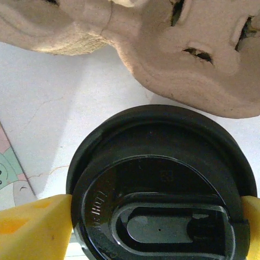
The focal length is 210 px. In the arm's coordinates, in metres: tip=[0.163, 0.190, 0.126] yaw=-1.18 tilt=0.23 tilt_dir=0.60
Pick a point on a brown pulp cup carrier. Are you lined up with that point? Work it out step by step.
Brown pulp cup carrier: pixel (197, 65)
Spot straight below the gripper: (156, 205)
Error right in the image ≈ 0.021 m
Error up in the image ≈ 0.062 m
Image right, in the arm's axes = (cos(yaw), sin(yaw)) = (cos(-1.18), sin(-1.18)) = (0.381, -0.925)
Image up, in the arm's axes = (-sin(yaw), cos(yaw)) = (0.925, 0.381)
Move = error right × image right + error up × image up = 0.021 × (0.381, -0.925) + 0.062 × (0.925, 0.381) = (0.065, 0.004) m
New position = tip + move = (0.163, 0.190) + (0.065, 0.004) = (0.228, 0.194) m
Length of the move = √(0.065² + 0.004²) = 0.065 m
Lined up (within 0.02 m)? 0.065 ≥ 0.02, so no
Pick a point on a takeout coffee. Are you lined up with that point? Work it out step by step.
Takeout coffee: pixel (160, 179)
Spot straight below the gripper: (156, 205)
Error right in the image ≈ 0.002 m
Error up in the image ≈ 0.018 m
Image right, in the arm's axes = (cos(yaw), sin(yaw)) = (cos(-1.18), sin(-1.18)) = (0.381, -0.925)
Image up, in the arm's axes = (-sin(yaw), cos(yaw)) = (0.925, 0.381)
Move = error right × image right + error up × image up = 0.002 × (0.381, -0.925) + 0.018 × (0.925, 0.381) = (0.017, 0.005) m
New position = tip + move = (0.163, 0.190) + (0.017, 0.005) = (0.180, 0.195) m
Length of the move = √(0.017² + 0.005²) = 0.018 m
Lined up (within 0.02 m)? 0.018 < 0.02, so yes
